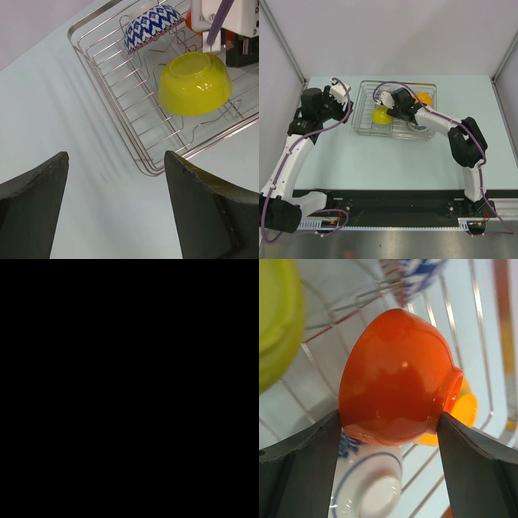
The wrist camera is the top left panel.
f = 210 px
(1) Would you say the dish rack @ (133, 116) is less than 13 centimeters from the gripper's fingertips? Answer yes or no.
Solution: No.
